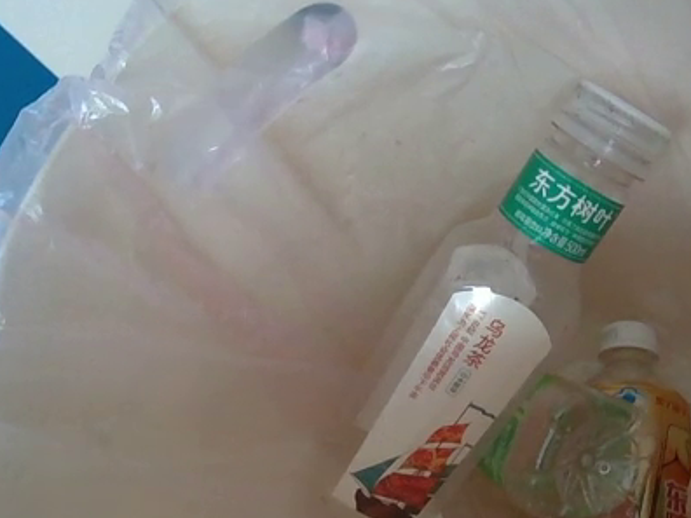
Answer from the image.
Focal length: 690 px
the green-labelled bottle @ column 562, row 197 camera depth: 24.6 centimeters
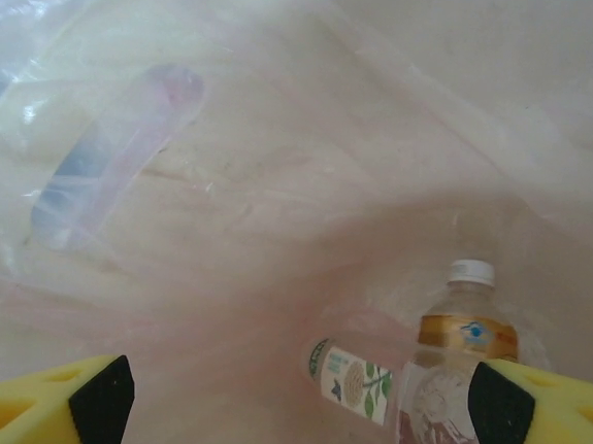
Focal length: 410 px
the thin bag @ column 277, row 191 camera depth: 21.3 centimeters
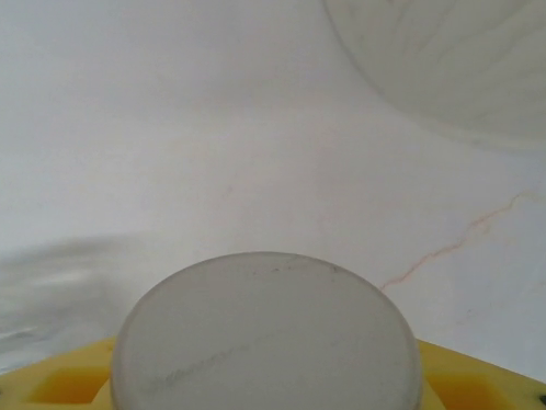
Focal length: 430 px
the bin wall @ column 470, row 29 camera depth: 23.0 centimeters
